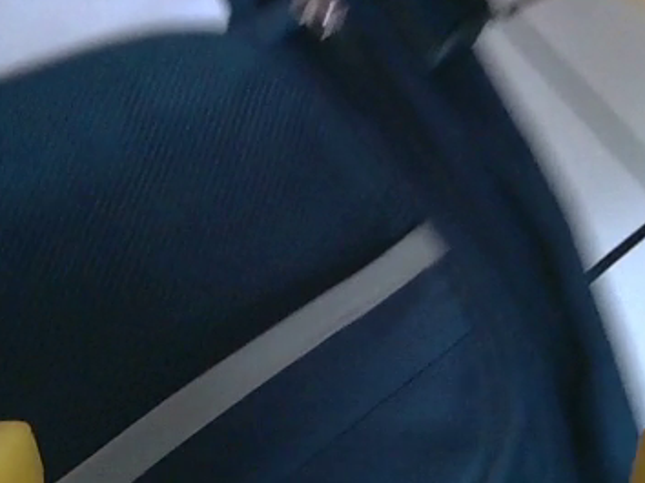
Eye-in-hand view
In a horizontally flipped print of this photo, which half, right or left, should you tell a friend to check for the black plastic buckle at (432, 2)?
Left
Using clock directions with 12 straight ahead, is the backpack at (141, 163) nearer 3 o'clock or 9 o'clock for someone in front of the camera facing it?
3 o'clock
